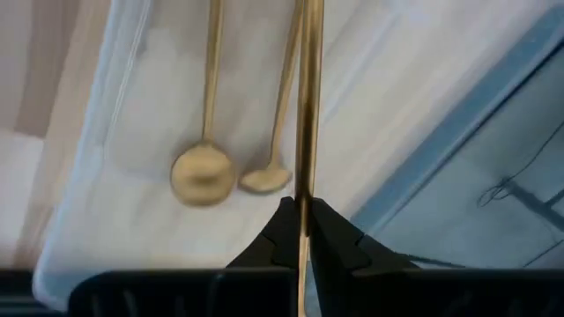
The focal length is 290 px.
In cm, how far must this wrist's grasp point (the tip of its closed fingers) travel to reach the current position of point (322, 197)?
14.3

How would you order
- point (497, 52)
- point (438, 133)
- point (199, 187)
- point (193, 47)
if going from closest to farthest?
1. point (193, 47)
2. point (199, 187)
3. point (497, 52)
4. point (438, 133)

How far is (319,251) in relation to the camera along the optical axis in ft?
0.287

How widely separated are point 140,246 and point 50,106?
0.122 m

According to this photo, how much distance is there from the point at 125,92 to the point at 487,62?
24.5 cm

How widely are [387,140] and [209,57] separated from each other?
152 millimetres

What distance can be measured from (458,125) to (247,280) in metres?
0.249

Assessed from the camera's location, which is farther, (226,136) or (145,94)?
(226,136)

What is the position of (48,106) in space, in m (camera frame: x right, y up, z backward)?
(-0.116, 0.026, -0.142)

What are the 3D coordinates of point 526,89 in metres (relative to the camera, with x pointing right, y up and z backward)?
(0.188, 0.054, -0.217)

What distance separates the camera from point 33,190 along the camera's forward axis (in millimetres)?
167

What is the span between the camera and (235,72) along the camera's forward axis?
0.519ft

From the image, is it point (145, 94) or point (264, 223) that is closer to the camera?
point (145, 94)

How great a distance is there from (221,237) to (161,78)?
143 millimetres

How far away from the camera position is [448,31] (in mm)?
184

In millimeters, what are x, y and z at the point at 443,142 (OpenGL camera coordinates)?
(136, 15, -237)

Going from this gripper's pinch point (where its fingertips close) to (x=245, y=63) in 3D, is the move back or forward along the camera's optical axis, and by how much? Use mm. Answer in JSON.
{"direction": "forward", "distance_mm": 48}

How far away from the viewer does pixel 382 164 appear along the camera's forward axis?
9.71 inches

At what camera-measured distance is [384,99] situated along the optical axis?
20.3 centimetres

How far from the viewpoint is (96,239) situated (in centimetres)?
20.3

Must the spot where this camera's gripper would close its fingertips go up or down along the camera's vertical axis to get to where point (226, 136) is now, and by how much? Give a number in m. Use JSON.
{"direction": "up", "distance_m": 0.034}

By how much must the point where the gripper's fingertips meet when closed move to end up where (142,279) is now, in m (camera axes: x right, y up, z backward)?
(-0.027, 0.004, 0.075)

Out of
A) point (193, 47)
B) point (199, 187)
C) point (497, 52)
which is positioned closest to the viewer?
point (193, 47)

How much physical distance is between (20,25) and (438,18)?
0.216 metres

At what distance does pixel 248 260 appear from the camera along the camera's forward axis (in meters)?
0.061

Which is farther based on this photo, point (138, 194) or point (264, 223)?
point (264, 223)

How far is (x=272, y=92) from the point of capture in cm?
17.2
